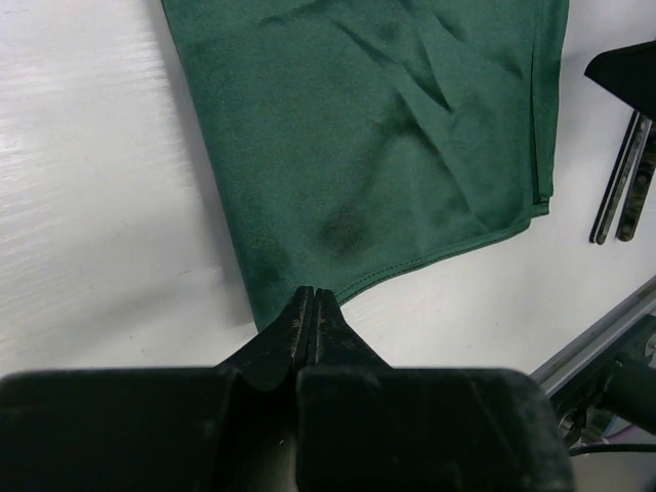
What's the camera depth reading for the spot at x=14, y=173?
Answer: 5.3 inches
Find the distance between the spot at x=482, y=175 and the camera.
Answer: 9.8 inches
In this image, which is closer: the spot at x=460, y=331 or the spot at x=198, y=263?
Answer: The spot at x=198, y=263
